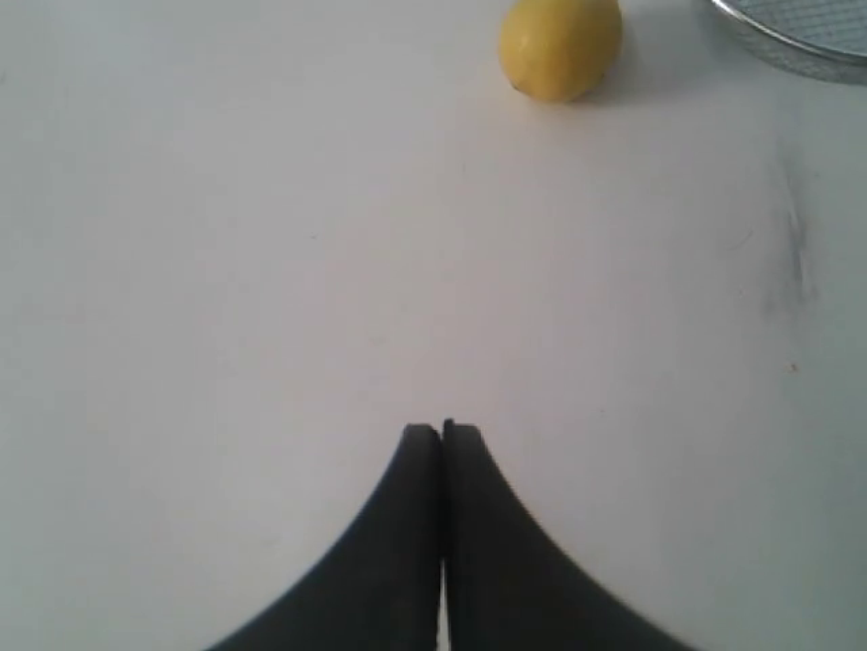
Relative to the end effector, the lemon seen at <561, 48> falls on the right.
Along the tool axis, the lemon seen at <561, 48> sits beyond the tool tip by 0.237 metres.
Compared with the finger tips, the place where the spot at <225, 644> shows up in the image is lower.
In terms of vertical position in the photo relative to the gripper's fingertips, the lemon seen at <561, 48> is further up.
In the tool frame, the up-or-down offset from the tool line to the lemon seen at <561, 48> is 0.070 metres up.
